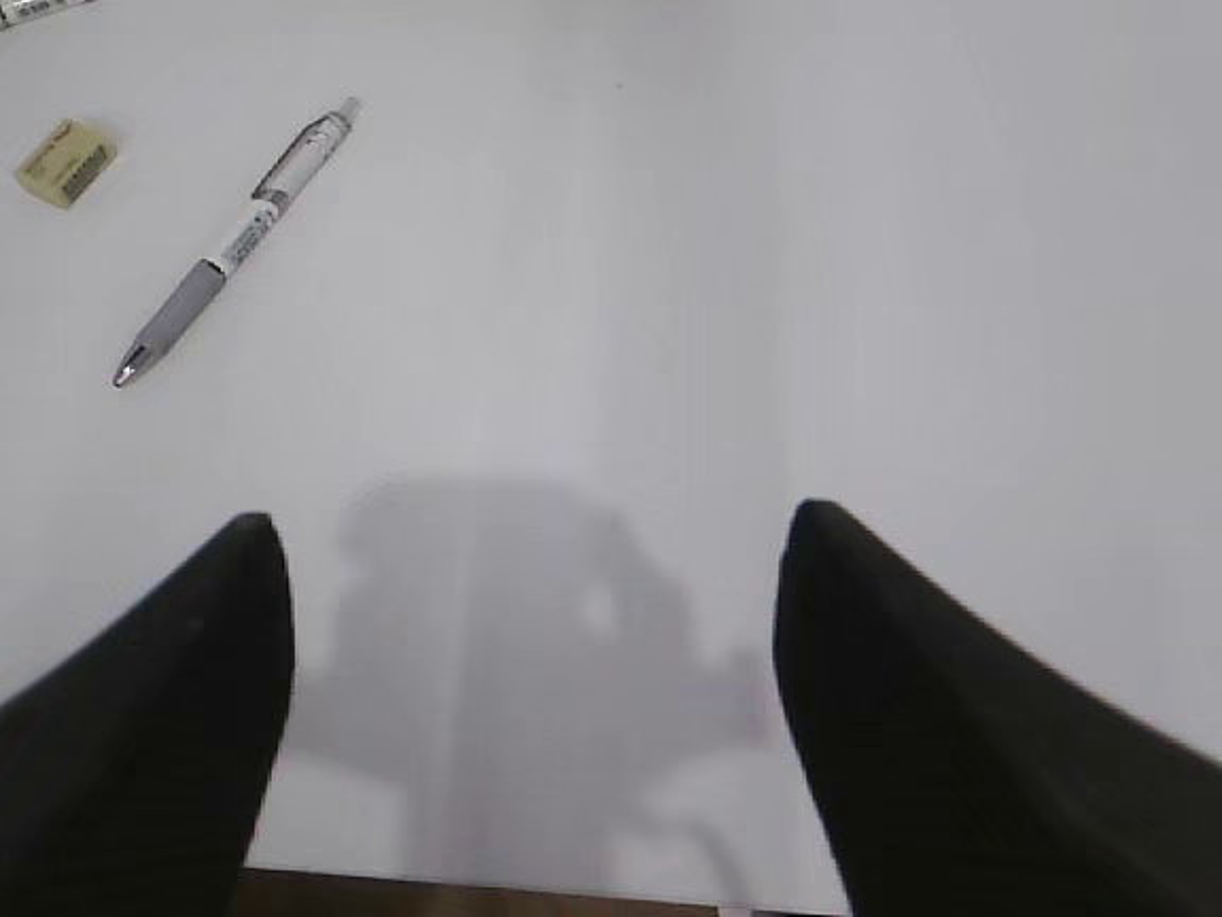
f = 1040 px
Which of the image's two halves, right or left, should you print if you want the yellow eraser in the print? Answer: Left
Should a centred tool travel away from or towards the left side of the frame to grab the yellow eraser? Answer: Towards
